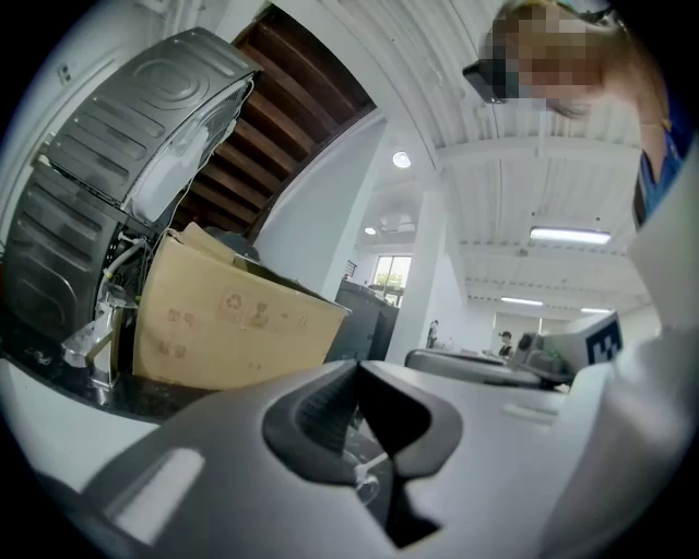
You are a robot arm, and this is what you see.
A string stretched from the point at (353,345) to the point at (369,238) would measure 2481mm.
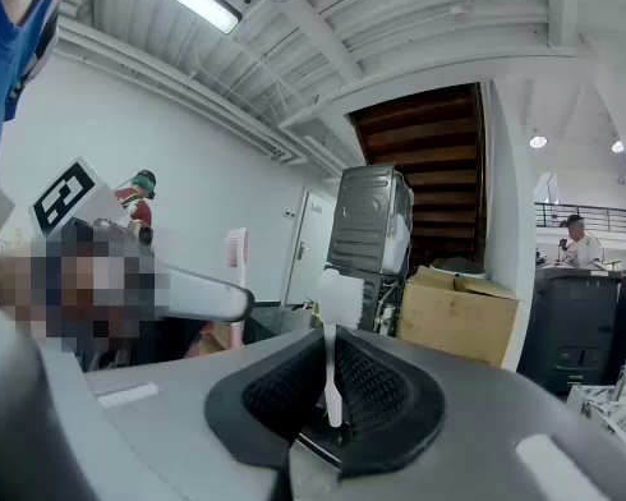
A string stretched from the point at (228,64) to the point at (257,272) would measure 2744mm.
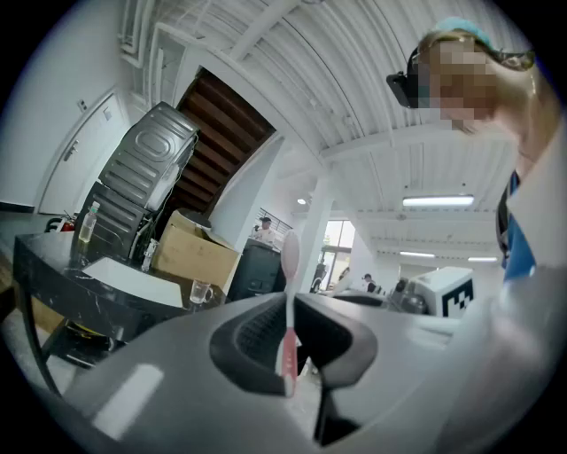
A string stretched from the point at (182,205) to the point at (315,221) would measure 2757mm.
